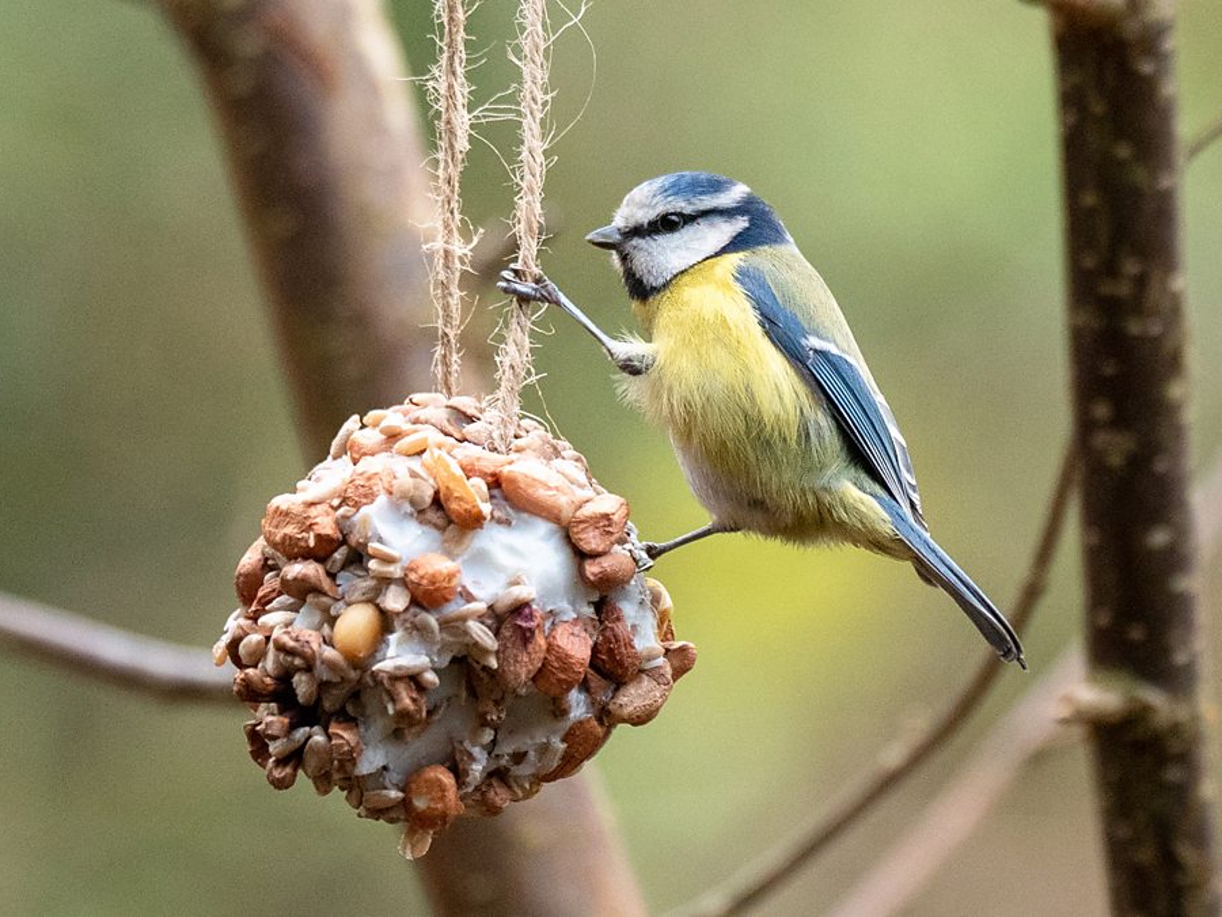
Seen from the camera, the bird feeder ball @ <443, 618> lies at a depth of 0.357 metres.
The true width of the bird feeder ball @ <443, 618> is 0.065 metres.
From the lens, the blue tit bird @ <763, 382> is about 0.462 metres away.
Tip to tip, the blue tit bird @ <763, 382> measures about 0.121 metres.
